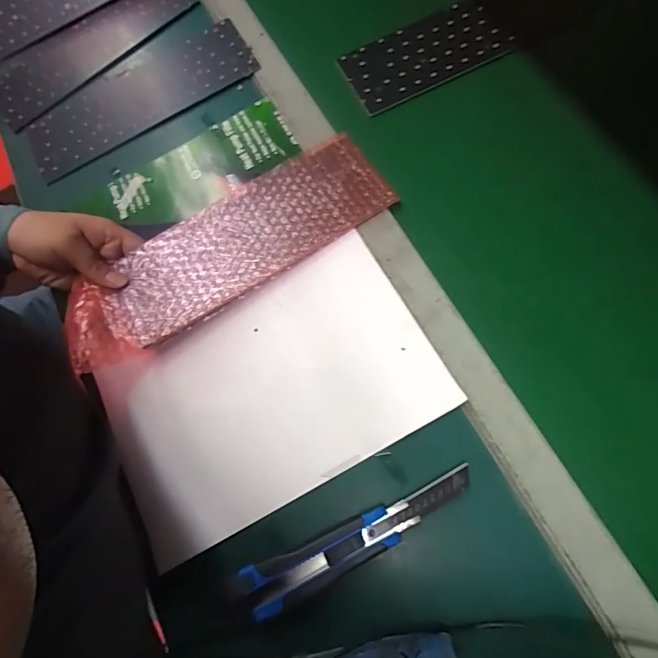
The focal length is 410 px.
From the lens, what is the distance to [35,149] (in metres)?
0.49

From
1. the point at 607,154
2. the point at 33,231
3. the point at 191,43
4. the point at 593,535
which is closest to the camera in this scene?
the point at 593,535

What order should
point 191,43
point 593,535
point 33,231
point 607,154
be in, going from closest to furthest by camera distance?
point 593,535, point 33,231, point 607,154, point 191,43

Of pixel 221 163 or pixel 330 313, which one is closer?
pixel 330 313

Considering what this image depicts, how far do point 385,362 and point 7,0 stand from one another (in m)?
0.69

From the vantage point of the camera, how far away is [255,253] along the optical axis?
1.302 feet

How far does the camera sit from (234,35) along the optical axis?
495mm

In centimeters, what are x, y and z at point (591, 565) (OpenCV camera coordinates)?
(19.4, 17.5, 30.2)

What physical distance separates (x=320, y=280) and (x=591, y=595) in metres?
0.33

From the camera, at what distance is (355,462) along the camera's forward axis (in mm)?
345

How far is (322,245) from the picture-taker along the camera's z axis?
398 millimetres

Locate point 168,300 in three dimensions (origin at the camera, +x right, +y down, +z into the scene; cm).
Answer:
(-15.2, -2.7, 38.7)

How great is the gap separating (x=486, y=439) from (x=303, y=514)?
16.3 centimetres

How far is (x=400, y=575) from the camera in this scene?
367 mm

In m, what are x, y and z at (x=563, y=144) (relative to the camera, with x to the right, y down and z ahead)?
(0.259, -0.204, 0.451)

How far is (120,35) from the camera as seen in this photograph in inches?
21.05

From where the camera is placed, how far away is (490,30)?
0.46 metres

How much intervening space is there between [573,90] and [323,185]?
0.34 m

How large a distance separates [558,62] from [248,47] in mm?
366

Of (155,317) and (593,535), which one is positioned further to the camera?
(155,317)

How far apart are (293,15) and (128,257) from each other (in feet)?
3.93

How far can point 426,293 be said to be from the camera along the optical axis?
37.8 centimetres

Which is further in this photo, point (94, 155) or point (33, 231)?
point (94, 155)
